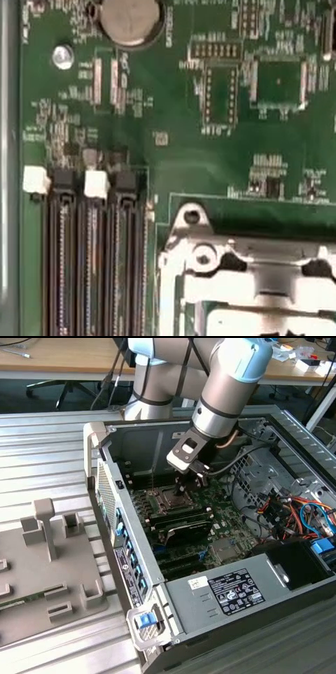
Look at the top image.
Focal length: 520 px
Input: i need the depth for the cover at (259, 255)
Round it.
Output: 17 cm
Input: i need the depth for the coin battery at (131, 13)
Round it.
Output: 16 cm
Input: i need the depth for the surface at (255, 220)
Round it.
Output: 17 cm
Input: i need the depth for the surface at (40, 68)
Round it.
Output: 18 cm
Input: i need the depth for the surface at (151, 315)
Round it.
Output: 18 cm
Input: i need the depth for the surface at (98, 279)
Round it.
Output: 18 cm
